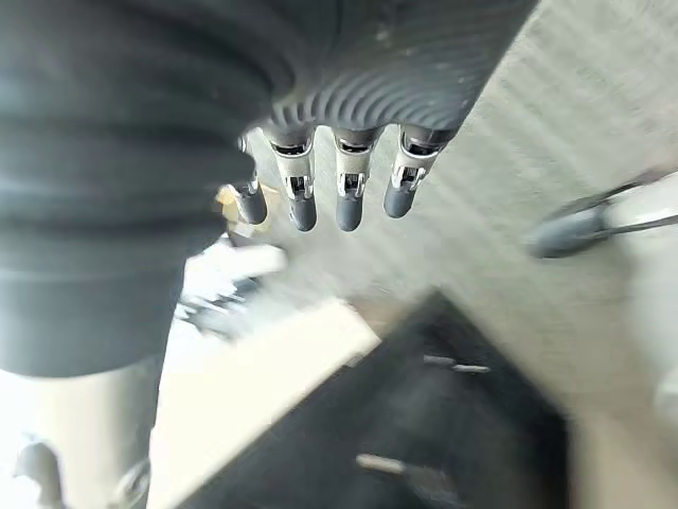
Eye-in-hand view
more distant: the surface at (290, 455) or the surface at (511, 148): surface at (511, 148)
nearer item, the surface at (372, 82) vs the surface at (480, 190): surface at (372, 82)
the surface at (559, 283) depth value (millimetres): 554
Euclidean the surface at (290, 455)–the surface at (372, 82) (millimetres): 426
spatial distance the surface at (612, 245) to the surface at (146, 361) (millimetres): 651
